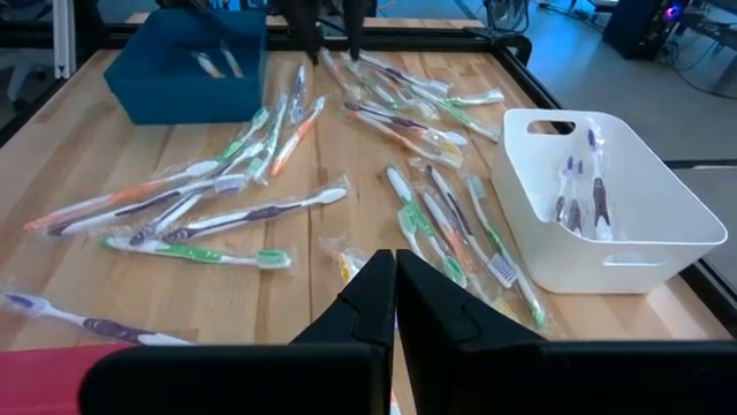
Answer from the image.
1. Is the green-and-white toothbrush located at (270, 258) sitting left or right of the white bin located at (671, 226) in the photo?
left
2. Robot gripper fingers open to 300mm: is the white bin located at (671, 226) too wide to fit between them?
no
